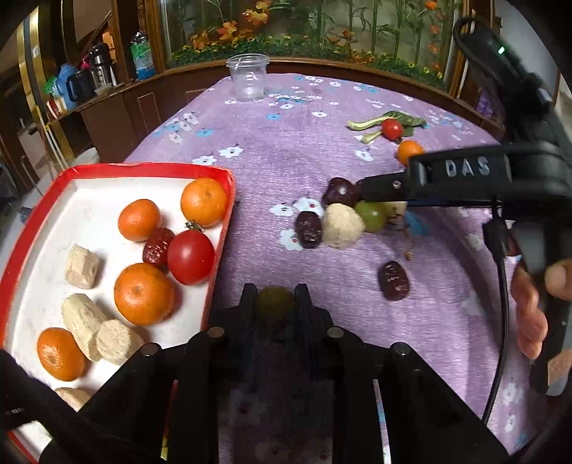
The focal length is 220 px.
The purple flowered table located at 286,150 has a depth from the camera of 0.231 meters.
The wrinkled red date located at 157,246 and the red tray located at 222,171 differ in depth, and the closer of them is the wrinkled red date.
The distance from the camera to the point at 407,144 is 0.211 meters.
